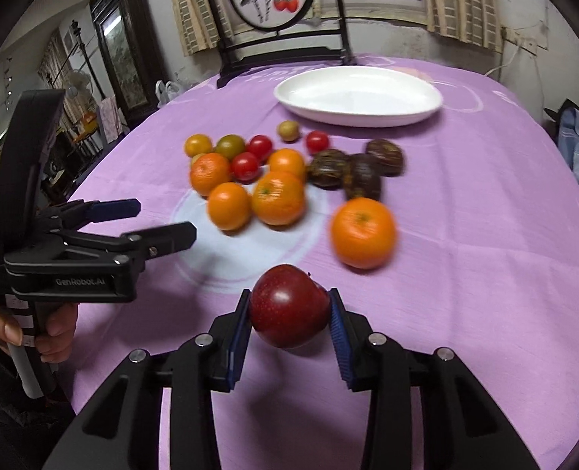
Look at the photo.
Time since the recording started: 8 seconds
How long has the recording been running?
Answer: 8 seconds
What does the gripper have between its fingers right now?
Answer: A shiny, dark red round object that looks like an apple is between its tips.
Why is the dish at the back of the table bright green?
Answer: The dish at the back is actually white, not green.
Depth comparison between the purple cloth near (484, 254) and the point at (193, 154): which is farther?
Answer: Of the purple cloth near (484, 254) and the point at (193, 154), the camera is farther from the point at (193, 154).
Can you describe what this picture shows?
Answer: A black gripper reaches over a table with a purple covering, where various round fruit-like items and a white dish are laid out, with another black device held by a hand at the left.
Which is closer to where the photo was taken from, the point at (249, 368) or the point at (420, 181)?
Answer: In the depth comparison of the point at (249, 368) and the point at (420, 181), the closer one is the point at (249, 368).
